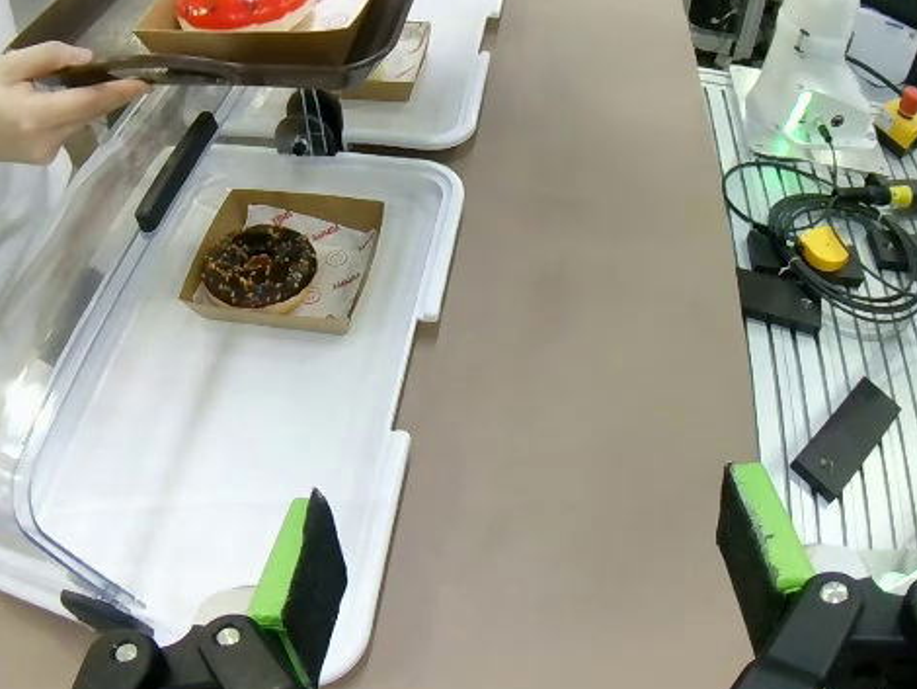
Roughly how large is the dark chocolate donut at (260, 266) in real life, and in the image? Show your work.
True size ≈ 9.2 cm
Edges: (203, 266), (317, 266)
Size in the image = 317 - 203 = 114 px
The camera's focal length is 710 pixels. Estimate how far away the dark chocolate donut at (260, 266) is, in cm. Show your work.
Distance from the camera = focal length * true size / size in the image = 710 * 9.2 / 114 = 57.3 cm
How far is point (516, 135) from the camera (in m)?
0.715
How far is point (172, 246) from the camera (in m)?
0.596
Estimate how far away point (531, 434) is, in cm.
49.4
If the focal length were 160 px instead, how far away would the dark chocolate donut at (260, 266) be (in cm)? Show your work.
Distance from the camera = focal length * true size / size in the image = 160 * 9.2 / 114 = 12.9 cm
